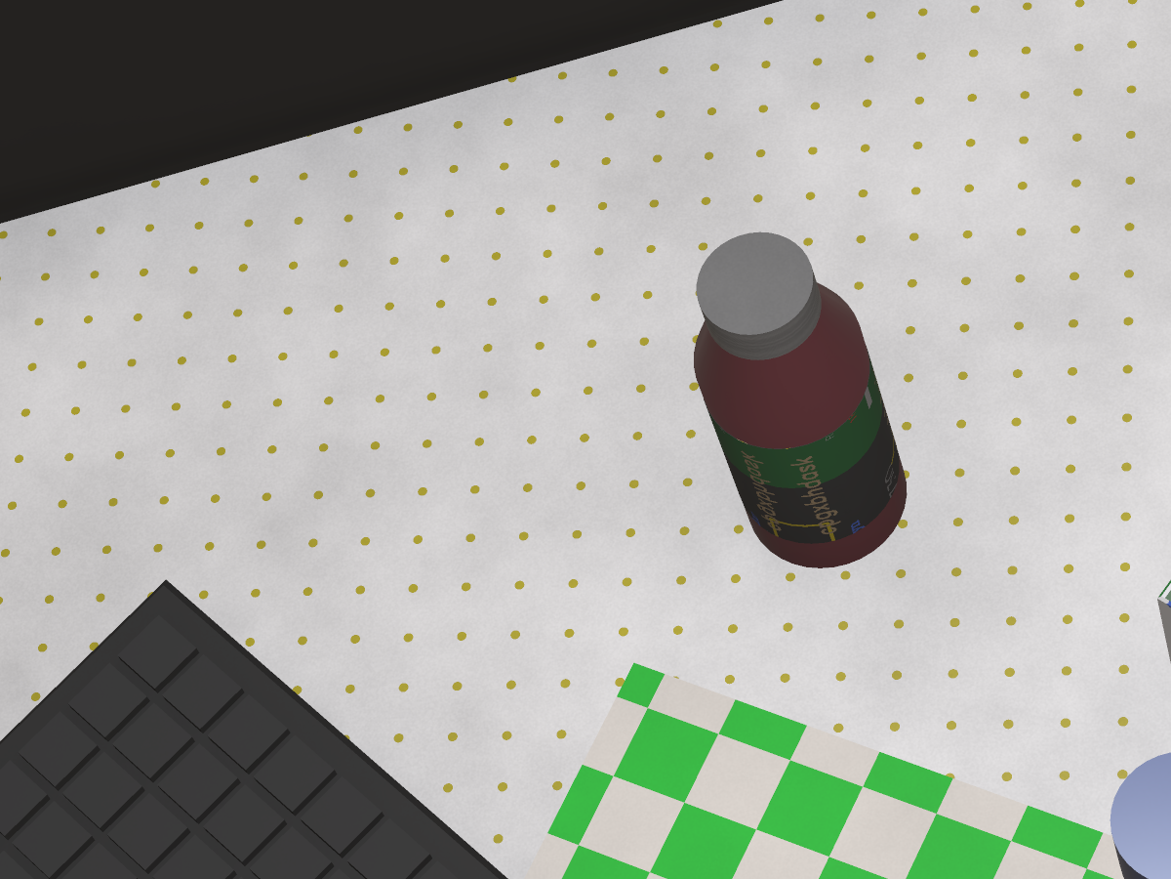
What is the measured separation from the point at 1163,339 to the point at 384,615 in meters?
0.228

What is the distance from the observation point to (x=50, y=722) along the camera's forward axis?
121.9 cm

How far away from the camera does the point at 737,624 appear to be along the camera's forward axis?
47.64 inches

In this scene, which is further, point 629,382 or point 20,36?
point 629,382

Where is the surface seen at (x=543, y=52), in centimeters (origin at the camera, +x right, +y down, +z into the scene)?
(-1.2, -11.3, 129.5)

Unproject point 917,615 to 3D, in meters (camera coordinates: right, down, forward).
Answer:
(0.090, 0.048, 1.200)

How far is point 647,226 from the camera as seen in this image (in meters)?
1.277

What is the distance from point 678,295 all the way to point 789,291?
0.146 metres

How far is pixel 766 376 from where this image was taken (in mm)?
1133

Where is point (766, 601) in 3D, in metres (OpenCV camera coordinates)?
(0.049, 0.044, 1.212)

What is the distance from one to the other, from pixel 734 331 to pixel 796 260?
0.025 meters

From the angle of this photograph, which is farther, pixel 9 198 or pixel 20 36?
pixel 9 198

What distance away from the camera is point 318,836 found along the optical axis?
1.188m

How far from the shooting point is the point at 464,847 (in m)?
1.179

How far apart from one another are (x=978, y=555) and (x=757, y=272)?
4.95 inches

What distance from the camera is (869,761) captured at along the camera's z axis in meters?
1.182

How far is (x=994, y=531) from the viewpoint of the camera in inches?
47.54

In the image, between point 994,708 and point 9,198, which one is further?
point 9,198

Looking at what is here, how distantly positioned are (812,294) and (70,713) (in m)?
0.250

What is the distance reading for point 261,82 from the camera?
4.103 ft

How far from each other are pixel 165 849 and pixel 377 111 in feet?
0.796
